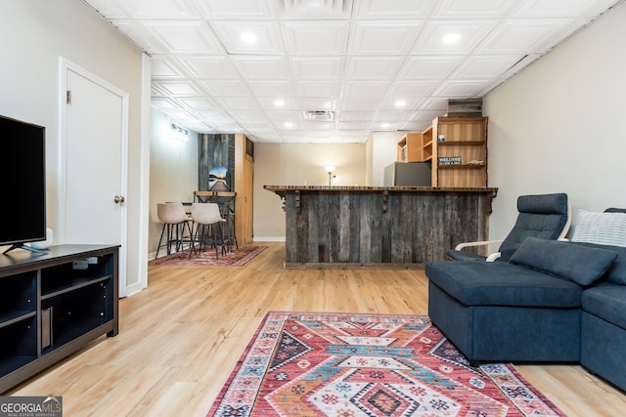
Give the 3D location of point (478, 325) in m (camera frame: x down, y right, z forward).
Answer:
(0.65, 0.92, 1.63)

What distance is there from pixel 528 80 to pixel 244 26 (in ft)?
10.6

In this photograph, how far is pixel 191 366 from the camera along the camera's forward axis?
163 cm

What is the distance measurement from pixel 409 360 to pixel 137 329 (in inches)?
73.6

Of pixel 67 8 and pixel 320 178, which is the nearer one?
pixel 67 8

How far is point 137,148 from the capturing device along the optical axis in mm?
3047

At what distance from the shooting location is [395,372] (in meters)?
1.58

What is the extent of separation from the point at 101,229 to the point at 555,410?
128 inches

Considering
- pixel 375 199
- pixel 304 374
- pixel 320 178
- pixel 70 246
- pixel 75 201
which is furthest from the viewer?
pixel 320 178

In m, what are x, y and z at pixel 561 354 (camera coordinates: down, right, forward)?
(0.82, 1.39, 1.64)

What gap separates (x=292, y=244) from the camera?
4.21 metres

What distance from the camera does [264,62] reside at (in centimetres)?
338

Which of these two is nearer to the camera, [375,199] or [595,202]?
[595,202]

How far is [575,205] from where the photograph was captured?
276 cm

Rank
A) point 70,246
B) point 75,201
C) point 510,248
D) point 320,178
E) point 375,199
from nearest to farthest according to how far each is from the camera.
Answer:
point 70,246 < point 75,201 < point 510,248 < point 375,199 < point 320,178

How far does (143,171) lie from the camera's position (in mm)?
3127

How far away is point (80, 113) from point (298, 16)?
1959 millimetres

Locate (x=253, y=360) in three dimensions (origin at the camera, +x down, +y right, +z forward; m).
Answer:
(0.87, -0.34, 1.69)

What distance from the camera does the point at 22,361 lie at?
4.68 ft

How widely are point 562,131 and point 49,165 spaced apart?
4.41m

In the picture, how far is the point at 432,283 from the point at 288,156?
19.1 feet

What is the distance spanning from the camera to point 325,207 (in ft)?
13.8
